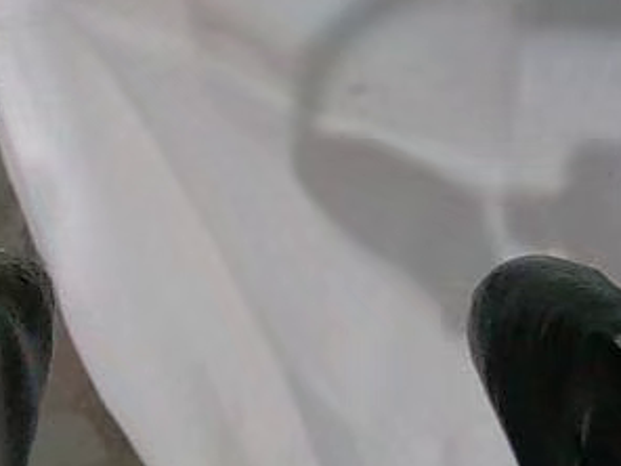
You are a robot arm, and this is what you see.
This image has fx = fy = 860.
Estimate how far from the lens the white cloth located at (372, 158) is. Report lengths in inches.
8.7 inches

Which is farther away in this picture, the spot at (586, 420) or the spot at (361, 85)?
The spot at (361, 85)

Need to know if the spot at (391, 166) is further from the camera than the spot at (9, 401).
Yes

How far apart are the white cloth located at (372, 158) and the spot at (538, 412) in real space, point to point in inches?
5.4 inches

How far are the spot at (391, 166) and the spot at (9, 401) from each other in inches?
5.7 inches

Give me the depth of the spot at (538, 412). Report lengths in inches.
3.5 inches

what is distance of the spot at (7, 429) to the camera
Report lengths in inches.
3.3 inches

